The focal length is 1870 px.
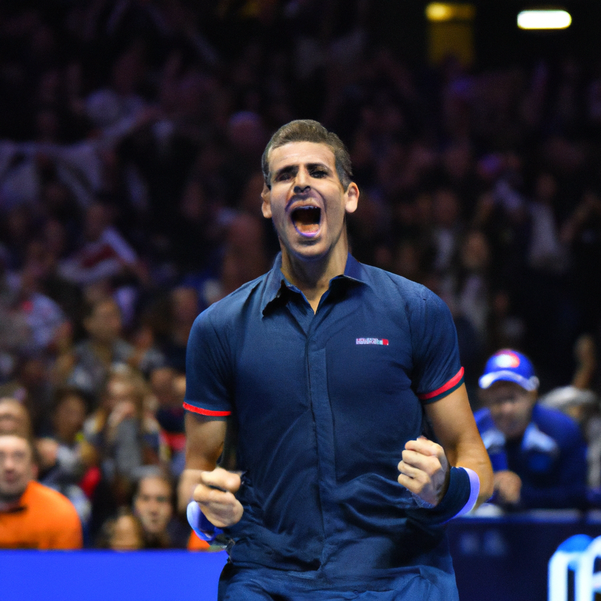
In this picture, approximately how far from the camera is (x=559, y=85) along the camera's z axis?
17.2m

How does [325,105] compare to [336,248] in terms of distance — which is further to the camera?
[325,105]

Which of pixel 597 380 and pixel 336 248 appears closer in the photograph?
pixel 336 248

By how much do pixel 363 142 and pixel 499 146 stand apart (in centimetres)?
119

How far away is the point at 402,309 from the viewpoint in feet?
15.3

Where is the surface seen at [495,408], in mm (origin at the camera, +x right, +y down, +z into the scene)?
(994, 551, 9547)

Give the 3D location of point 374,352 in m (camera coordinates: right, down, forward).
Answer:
(0.18, 0.13, 4.53)

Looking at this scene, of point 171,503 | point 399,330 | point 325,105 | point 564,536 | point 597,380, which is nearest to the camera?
point 399,330

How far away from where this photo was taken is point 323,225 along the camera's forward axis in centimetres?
469

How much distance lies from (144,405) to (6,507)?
294cm

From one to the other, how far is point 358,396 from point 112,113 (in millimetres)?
13162

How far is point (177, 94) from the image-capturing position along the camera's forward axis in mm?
17266

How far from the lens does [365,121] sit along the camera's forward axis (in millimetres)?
16578

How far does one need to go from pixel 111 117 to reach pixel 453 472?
13393 millimetres

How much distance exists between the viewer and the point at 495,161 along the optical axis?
15.8m

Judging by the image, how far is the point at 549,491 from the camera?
875 cm

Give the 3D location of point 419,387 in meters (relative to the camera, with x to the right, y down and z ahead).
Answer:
(0.30, 0.22, 4.66)

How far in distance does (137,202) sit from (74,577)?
966cm

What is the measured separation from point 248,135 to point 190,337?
11.2m

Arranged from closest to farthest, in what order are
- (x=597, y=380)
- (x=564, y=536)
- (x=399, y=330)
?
1. (x=399, y=330)
2. (x=564, y=536)
3. (x=597, y=380)

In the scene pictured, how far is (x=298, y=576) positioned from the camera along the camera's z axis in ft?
14.3

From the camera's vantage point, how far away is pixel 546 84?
56.1 feet

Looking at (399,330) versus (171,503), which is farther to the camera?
(171,503)
